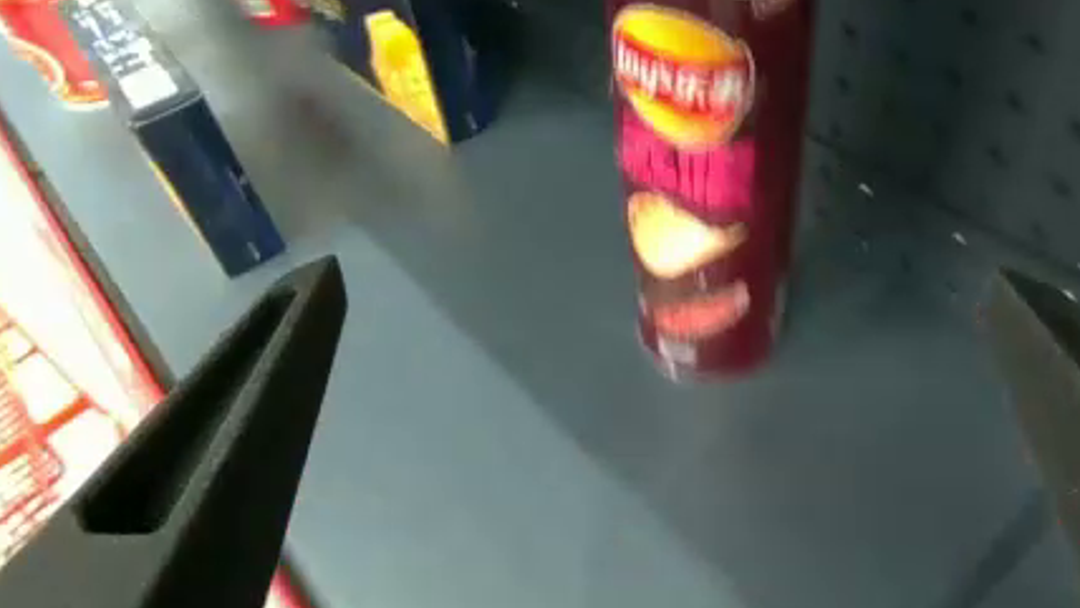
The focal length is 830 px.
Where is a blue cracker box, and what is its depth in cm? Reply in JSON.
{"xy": [155, 97], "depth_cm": 39.2}
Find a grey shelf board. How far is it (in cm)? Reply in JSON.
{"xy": [627, 561], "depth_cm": 33.8}
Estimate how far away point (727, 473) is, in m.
0.361
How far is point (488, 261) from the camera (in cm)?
45.7
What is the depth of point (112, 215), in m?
0.518
